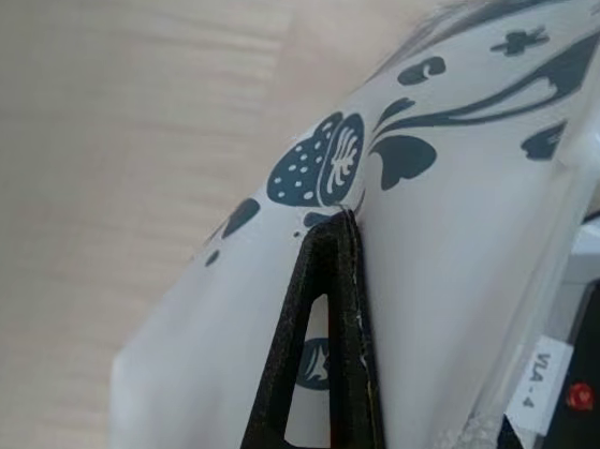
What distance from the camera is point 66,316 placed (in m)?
0.280

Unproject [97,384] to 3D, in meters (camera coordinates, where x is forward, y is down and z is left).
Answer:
(0.273, 0.064, 0.081)

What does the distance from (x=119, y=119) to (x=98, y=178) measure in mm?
27

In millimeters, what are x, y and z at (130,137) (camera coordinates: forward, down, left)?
(295, -36, 71)

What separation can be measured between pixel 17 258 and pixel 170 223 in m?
0.065

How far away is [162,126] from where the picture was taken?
29.5 centimetres

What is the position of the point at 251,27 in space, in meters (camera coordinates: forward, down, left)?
(0.301, -0.084, 0.021)

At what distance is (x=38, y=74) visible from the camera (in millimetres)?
304

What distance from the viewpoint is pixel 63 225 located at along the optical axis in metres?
0.288

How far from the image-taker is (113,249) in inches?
11.22

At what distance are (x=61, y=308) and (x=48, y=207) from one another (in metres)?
0.043

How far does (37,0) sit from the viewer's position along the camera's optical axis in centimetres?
31.1

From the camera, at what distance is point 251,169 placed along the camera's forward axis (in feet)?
0.951

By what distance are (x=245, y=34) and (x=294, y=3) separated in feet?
0.082

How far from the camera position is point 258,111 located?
29.4 cm

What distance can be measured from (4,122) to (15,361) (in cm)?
10.2

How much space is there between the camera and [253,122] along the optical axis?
0.293 meters

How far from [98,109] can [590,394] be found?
65.3cm

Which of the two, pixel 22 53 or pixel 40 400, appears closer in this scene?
pixel 40 400
